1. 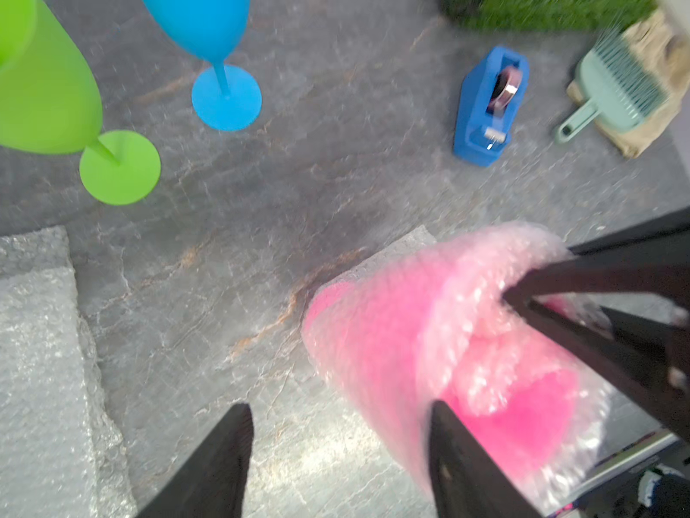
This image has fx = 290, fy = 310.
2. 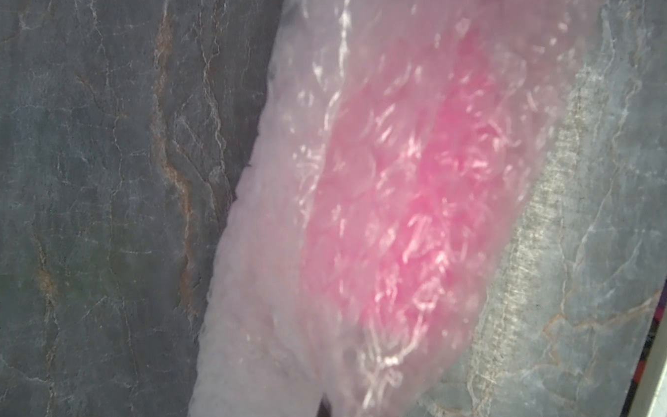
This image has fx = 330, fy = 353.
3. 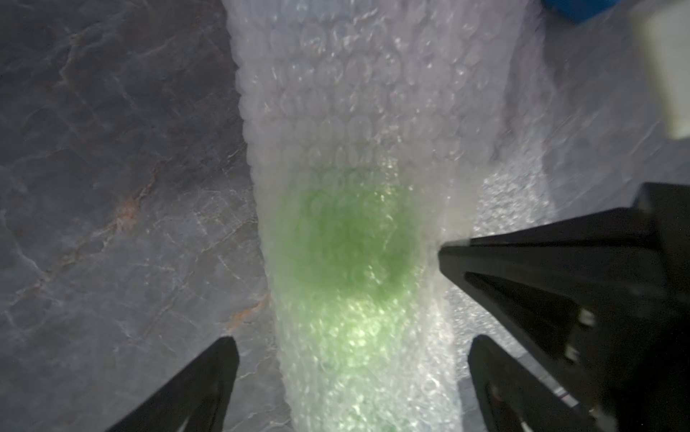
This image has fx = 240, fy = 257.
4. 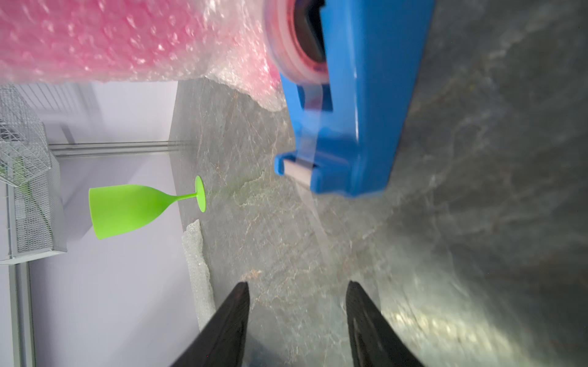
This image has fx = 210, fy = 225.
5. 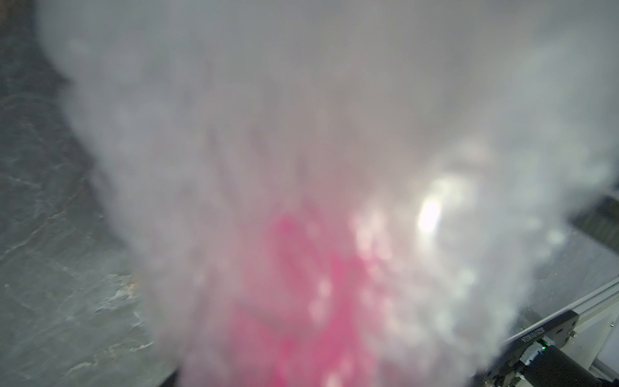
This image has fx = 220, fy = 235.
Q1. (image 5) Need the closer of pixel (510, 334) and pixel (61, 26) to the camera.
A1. pixel (61, 26)

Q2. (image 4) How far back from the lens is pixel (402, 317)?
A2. about 115 millimeters

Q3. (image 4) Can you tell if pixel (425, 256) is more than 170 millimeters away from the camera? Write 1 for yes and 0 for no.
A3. 0

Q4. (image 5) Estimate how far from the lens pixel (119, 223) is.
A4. about 103 millimeters

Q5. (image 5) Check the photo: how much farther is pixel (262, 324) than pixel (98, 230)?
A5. about 43 millimeters

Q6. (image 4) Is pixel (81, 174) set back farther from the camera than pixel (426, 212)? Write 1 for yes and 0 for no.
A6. 1

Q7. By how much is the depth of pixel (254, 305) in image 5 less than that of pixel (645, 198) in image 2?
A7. 22 millimeters

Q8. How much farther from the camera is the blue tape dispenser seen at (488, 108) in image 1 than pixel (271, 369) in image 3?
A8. 148 millimeters

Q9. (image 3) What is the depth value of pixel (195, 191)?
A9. about 160 millimeters

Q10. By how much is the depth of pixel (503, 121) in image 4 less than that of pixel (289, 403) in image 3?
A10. 133 millimeters

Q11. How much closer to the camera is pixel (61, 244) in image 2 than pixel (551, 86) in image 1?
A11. 202 millimeters

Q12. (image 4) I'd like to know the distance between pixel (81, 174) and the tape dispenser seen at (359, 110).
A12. about 934 millimeters

